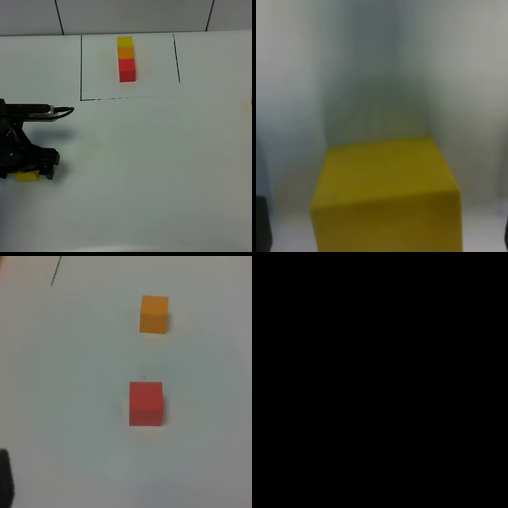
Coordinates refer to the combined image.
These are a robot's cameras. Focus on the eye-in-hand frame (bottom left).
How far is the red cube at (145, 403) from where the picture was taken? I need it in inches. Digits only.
14.7
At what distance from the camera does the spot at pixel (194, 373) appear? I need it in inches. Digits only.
18.1
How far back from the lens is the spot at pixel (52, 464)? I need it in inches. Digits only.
14.3
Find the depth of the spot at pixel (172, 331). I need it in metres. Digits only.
0.511
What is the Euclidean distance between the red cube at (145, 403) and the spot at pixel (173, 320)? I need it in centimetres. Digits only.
20.8
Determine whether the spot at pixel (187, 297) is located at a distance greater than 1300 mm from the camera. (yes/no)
No
